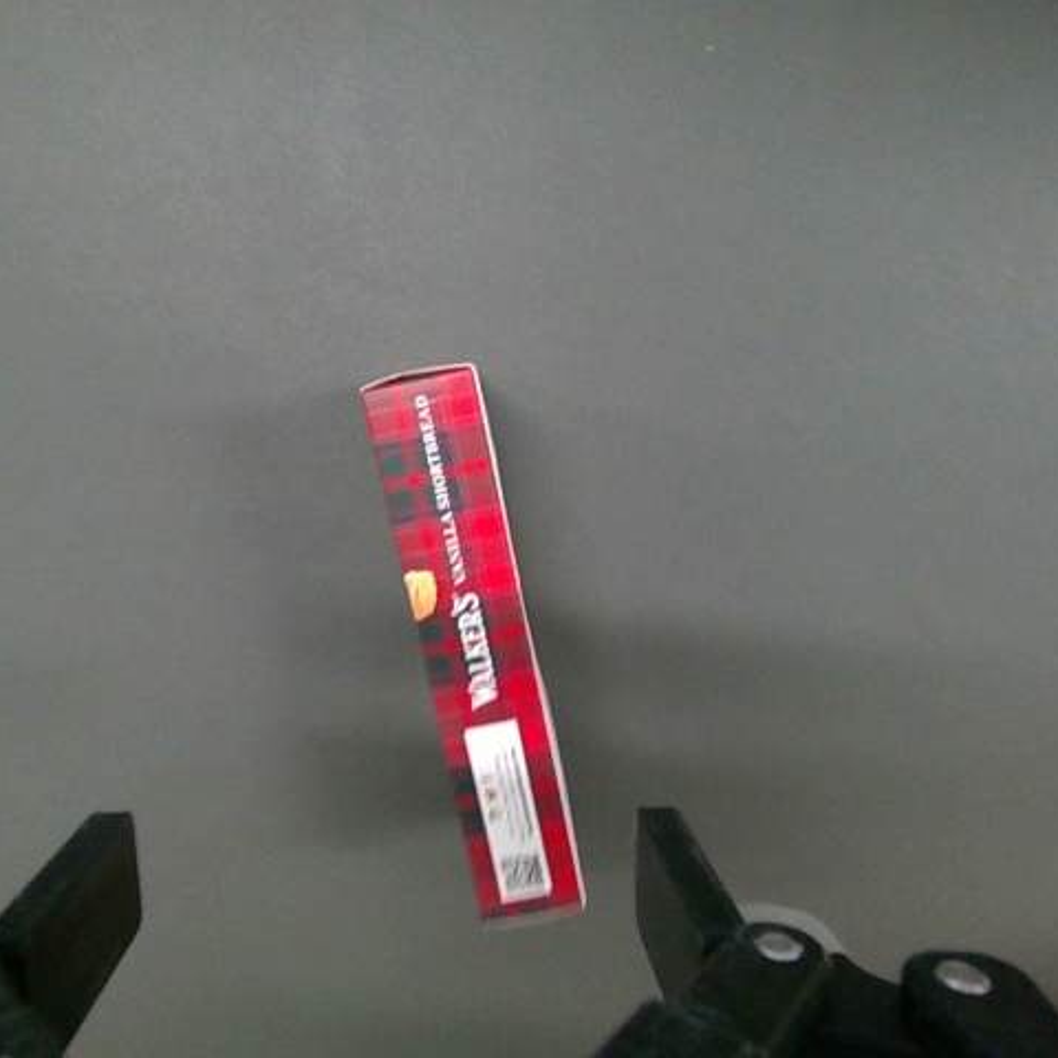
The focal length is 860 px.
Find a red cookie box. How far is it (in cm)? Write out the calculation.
Location: (470, 644)
Edge pixels: (416, 370), (536, 912)
Apparent span = √((536 - 416)² + (912 - 370)²) = 555 px
True span ≈ 21.2 cm
Distance = focal length · true span / apparent span = 860 · 21.2 / 555 = 32.9 cm
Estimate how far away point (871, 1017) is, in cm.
9.6
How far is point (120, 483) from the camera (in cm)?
40.3
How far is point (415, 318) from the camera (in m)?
0.388
